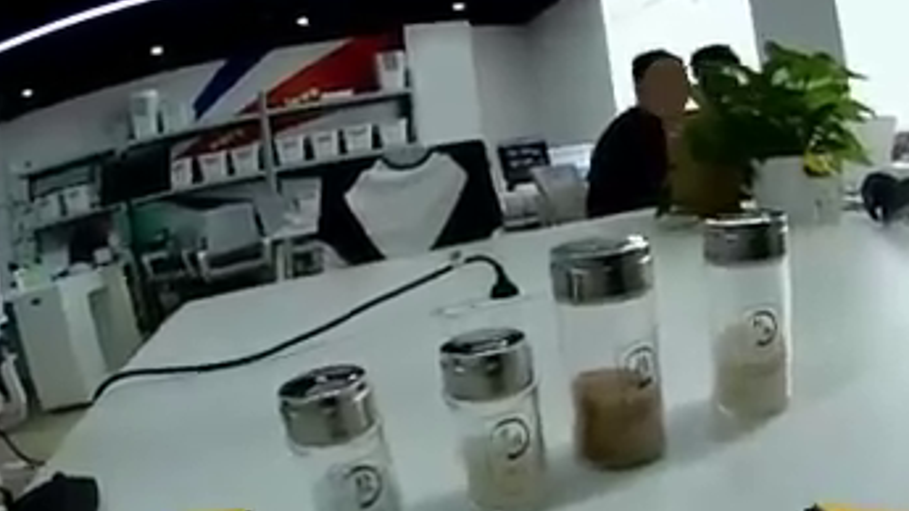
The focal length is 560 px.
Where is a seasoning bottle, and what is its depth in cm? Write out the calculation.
Position in the image: (604, 275)
Edge pixels: (562, 356), (657, 349)
Span in pixels = sqrt((657 - 562)^2 + (356 - 349)^2) = 95 px
True span ≈ 5.0 cm
Distance from the camera = focal length * true span / span in pixels = 560 * 5.0 / 95 = 29.5 cm
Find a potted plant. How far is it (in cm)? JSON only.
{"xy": [778, 119], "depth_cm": 97.6}
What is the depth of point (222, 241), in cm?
403.5
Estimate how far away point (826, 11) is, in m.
2.361
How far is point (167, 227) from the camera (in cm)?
424.0
